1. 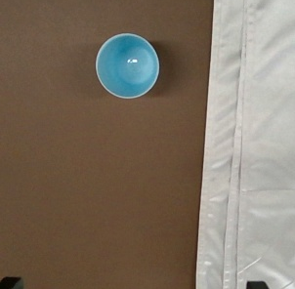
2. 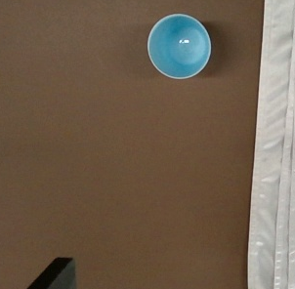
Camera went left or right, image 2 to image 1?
right

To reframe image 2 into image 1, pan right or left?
right

